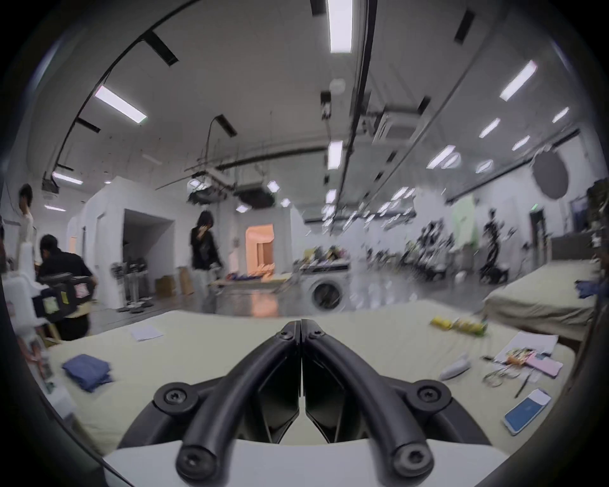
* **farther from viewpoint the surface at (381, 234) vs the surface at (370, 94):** the surface at (381, 234)
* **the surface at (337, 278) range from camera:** 6.8 ft
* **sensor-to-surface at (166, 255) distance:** 15.1 ft
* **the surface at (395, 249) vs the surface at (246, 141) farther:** the surface at (395, 249)
